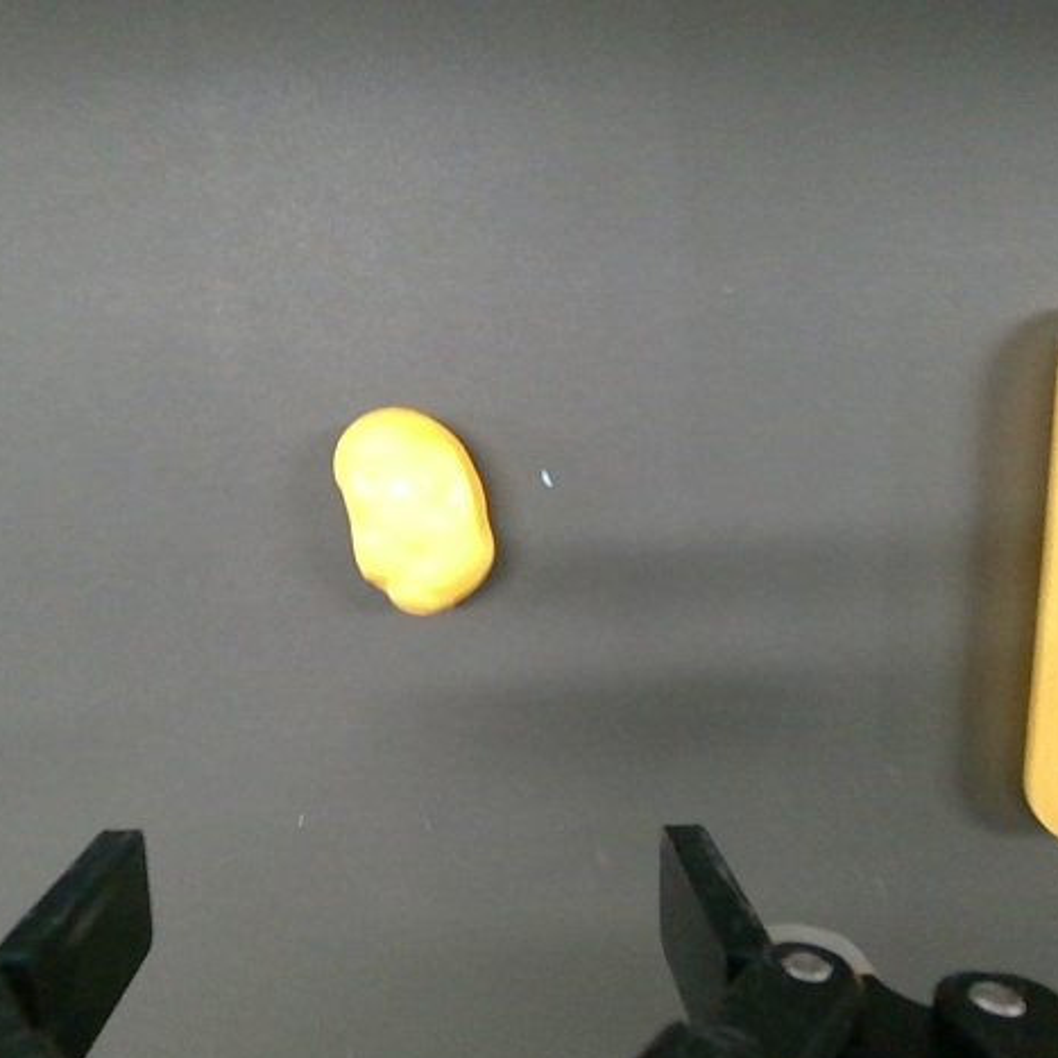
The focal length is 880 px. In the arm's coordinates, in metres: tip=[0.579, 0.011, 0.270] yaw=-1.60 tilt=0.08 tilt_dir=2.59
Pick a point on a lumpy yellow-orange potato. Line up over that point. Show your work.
Lumpy yellow-orange potato: pixel (422, 538)
Where the gripper would land: (460, 607)
Error right in the image ≈ -0.015 m
Error up in the image ≈ 0.035 m
Image right, in the arm's axes = (cos(yaw), sin(yaw)) = (cos(-1.60), sin(-1.60)) = (-0.029, -1.000)
Image up, in the arm's axes = (-sin(yaw), cos(yaw)) = (1.000, -0.029)
Move = error right × image right + error up × image up = -0.015 × (-0.029, -1.000) + 0.035 × (1.000, -0.029) = (0.035, 0.014) m
New position = tip + move = (0.579, 0.011) + (0.035, 0.014) = (0.614, 0.025) m
Length of the move = √(0.035² + 0.014²) = 0.038 m
Lined up before moving (within 0.02 m)? 0.038 ≥ 0.02, so no
